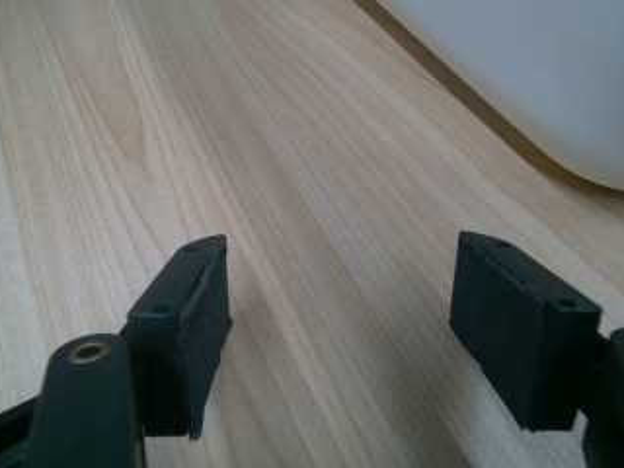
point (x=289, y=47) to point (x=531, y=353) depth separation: 96 mm
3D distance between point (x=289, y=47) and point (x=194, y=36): 39 mm
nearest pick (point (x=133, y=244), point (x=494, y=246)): Point (x=494, y=246)
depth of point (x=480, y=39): 126 mm
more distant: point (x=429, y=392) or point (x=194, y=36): Point (x=194, y=36)
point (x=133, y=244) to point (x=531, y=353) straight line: 100 mm
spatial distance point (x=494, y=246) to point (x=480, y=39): 76 mm
